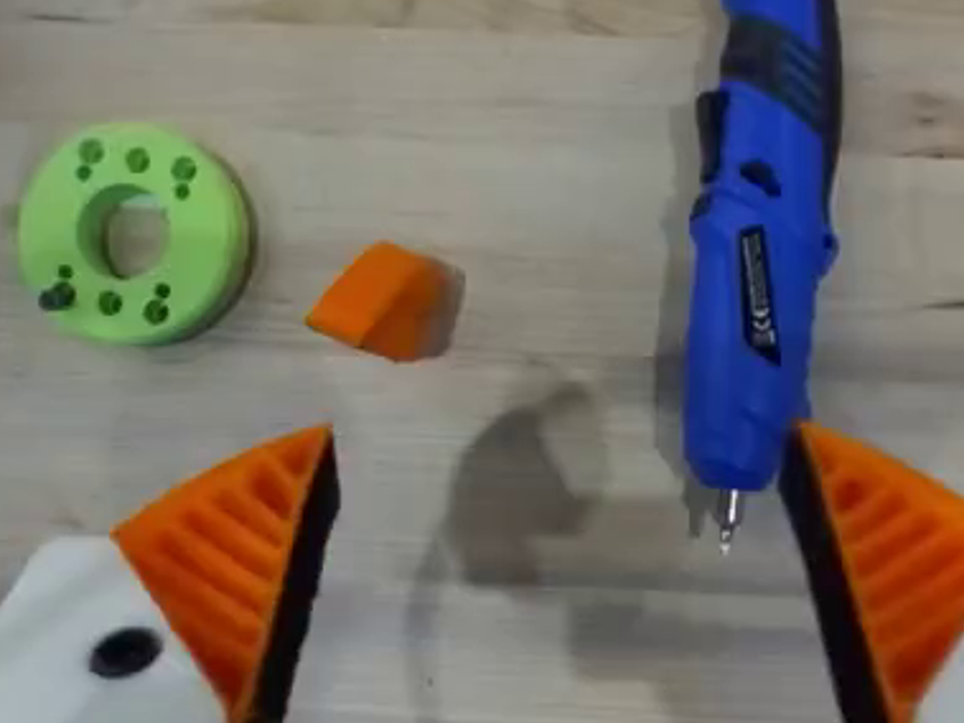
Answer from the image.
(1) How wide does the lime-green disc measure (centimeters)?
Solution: About 9.1 cm
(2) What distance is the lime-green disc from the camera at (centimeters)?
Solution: About 36.7 cm
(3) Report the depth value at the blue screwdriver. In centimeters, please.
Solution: About 34.2 cm
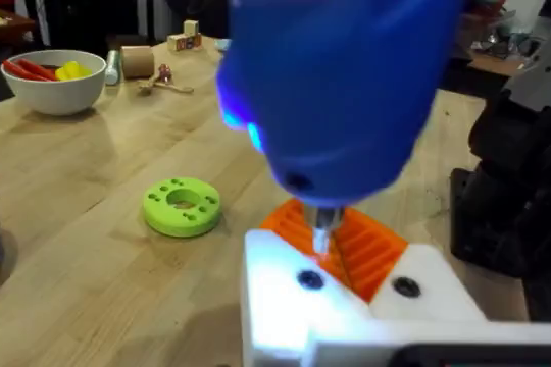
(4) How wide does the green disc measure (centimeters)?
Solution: About 8.3 cm
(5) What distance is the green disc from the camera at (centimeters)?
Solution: About 43.9 cm
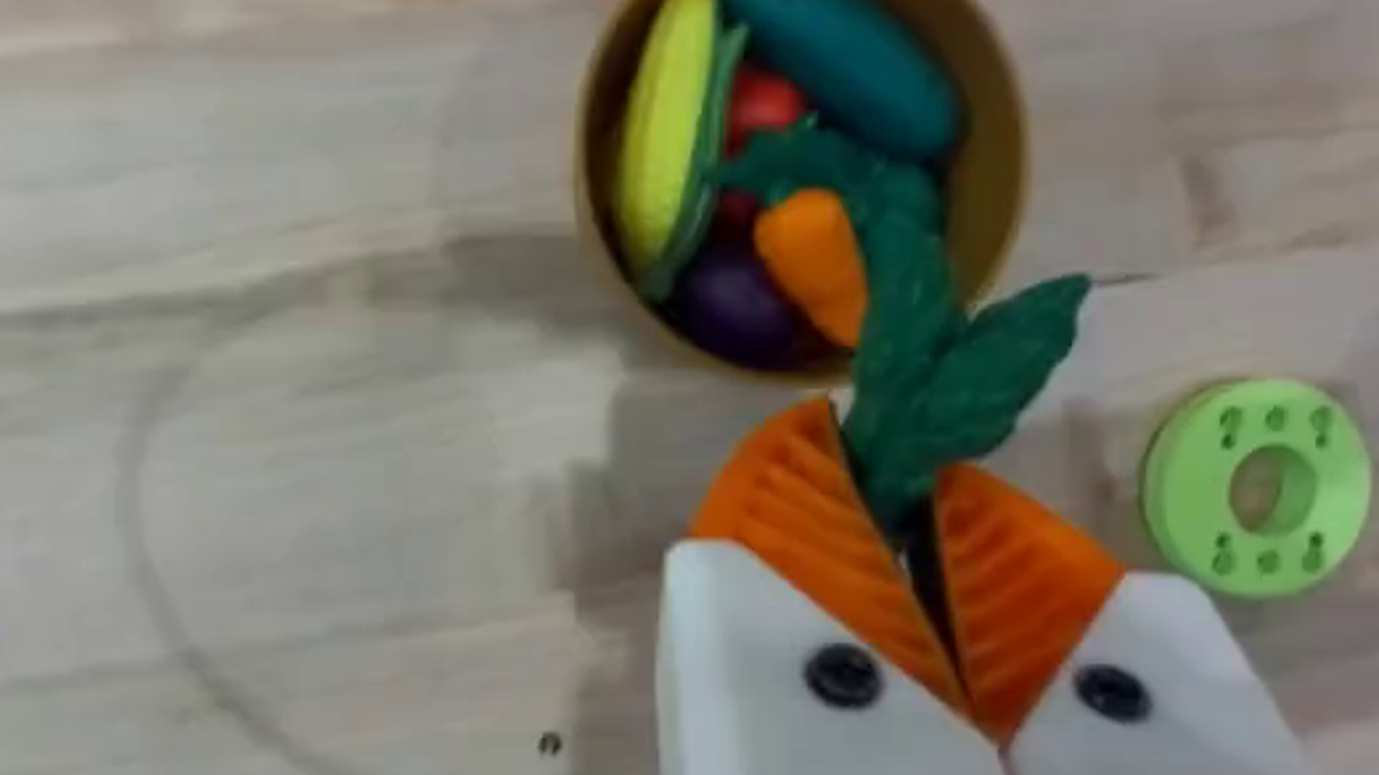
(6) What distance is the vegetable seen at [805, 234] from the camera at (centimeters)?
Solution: About 32.2 cm
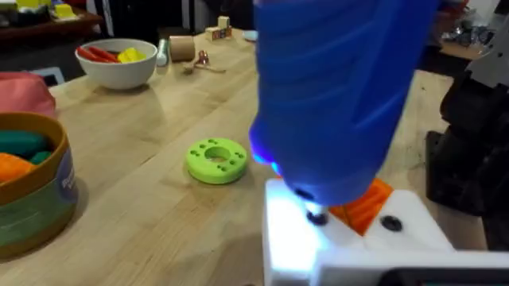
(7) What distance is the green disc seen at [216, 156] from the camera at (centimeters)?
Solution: About 44.0 cm
